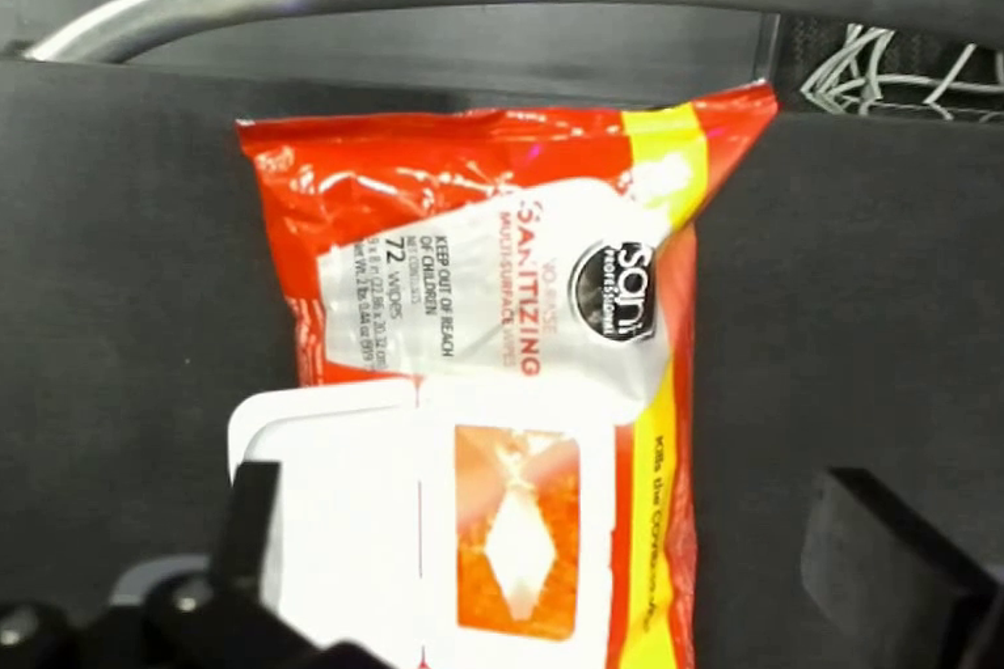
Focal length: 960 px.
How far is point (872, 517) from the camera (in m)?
0.140
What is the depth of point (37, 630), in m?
0.105
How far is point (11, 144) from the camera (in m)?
0.333
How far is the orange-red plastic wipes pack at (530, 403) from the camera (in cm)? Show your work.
Actual span ≈ 14.4 cm
Opposite edges: (263, 394), (691, 410)
Apparent span = √((691 − 263)² + (410 − 394)²) = 428 px
Distance from the camera = focal length × actual span ÷ apparent span = 960 × 14.4 ÷ 428 = 32.3 cm
